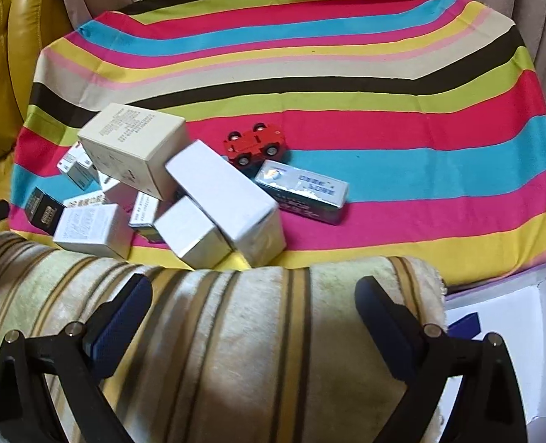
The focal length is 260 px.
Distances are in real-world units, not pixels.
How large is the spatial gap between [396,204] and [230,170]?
0.15 meters

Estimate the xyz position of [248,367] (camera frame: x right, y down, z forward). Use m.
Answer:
(-0.010, 0.065, 0.100)

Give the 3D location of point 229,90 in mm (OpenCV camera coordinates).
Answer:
(-59, -183, 320)

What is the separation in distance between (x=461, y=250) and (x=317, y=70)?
1.001 ft

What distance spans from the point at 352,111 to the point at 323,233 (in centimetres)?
16.3

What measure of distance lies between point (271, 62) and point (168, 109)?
0.18 meters

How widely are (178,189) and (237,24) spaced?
1.527ft

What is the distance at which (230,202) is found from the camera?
148mm

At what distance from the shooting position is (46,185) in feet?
0.92

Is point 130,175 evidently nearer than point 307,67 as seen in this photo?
Yes

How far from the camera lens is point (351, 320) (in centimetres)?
11.3

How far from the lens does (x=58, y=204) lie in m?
0.20

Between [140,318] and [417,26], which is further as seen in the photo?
[417,26]

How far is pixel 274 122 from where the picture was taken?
0.894ft

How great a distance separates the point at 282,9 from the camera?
0.41m

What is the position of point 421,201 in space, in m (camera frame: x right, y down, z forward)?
(0.136, -0.016, 0.205)

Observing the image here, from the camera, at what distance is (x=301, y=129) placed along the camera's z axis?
10.35 inches

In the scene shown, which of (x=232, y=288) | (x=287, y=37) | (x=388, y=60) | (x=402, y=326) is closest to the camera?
(x=402, y=326)

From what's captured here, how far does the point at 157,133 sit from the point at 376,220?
0.18 meters

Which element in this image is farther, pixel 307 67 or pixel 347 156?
pixel 307 67

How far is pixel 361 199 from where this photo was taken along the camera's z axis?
0.699 ft

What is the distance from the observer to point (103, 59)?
0.36 meters

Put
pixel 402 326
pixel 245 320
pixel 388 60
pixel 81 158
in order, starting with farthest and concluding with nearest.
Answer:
1. pixel 388 60
2. pixel 81 158
3. pixel 245 320
4. pixel 402 326
